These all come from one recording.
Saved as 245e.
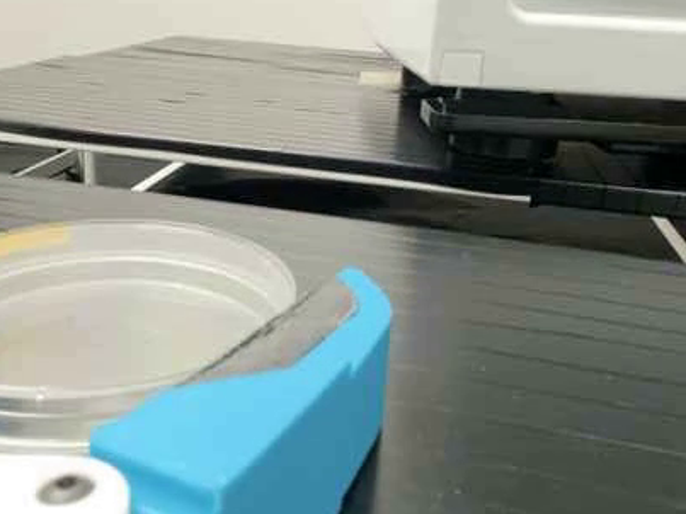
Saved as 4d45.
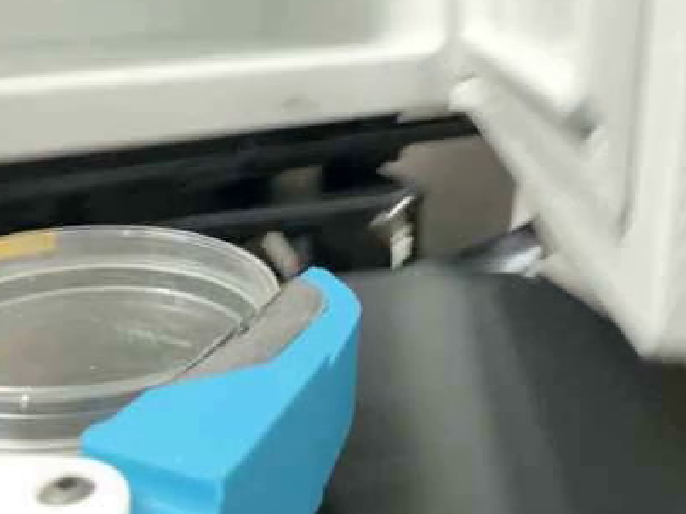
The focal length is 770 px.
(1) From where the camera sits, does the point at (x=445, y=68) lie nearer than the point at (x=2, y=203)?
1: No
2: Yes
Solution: 1
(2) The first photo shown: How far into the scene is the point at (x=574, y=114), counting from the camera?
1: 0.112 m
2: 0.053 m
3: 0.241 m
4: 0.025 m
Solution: 3
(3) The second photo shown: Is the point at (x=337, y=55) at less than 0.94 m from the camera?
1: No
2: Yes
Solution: 2
